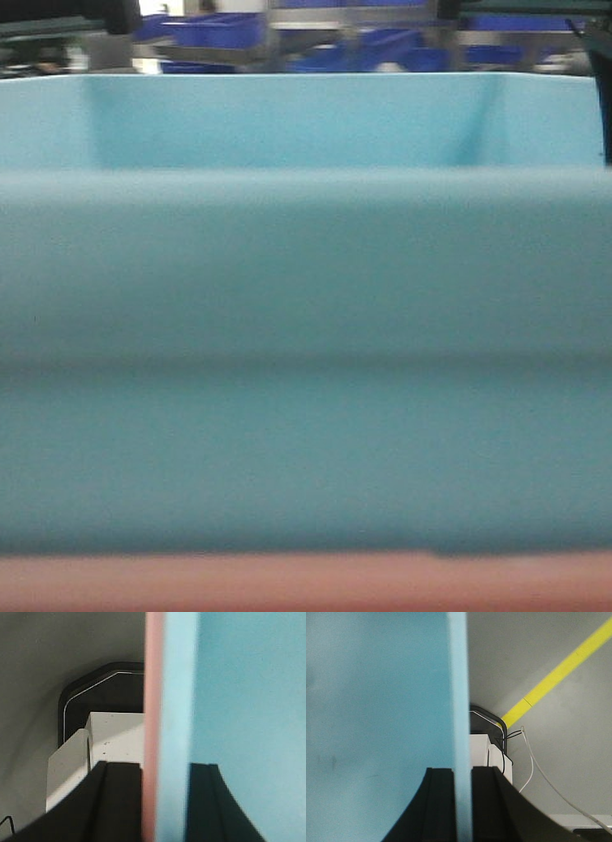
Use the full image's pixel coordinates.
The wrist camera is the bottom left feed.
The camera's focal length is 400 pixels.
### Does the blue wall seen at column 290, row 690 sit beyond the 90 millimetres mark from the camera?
Yes.

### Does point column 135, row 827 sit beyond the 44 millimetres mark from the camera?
Yes.

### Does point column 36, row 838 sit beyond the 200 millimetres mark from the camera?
No.

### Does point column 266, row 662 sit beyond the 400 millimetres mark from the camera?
No.

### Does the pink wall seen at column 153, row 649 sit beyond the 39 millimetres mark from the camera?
Yes.

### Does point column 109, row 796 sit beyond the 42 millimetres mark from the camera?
Yes.

